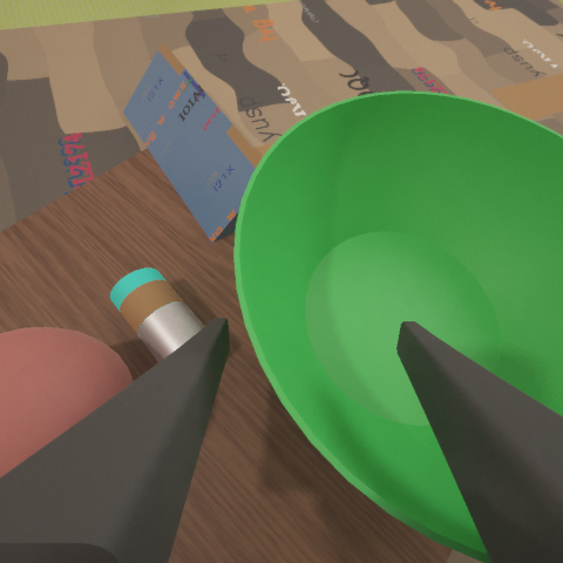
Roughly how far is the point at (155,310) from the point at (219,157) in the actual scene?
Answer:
About 10.1 cm
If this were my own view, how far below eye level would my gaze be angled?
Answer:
About 64°
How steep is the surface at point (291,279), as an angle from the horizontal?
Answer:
About 55°
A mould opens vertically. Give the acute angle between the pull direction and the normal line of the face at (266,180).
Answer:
About 82°
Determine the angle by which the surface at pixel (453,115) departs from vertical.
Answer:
About 6°
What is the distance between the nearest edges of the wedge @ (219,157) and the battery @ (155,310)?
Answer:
About 3.8 cm
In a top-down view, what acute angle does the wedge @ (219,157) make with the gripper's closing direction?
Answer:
About 54°
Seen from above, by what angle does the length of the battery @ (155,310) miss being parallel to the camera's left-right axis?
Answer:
About 48°
